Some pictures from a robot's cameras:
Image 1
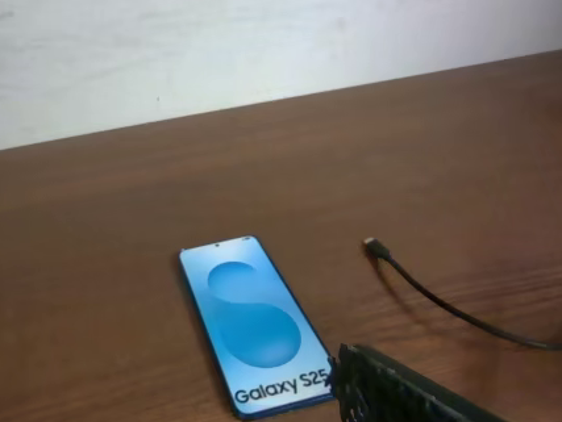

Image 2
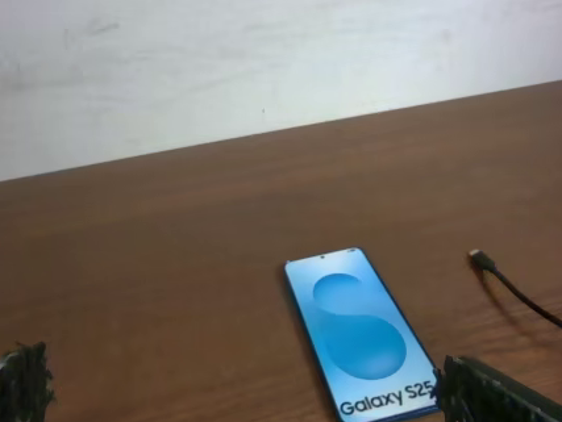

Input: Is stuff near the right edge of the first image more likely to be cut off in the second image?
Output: Yes.
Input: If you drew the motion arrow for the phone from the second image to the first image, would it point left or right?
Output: Left.
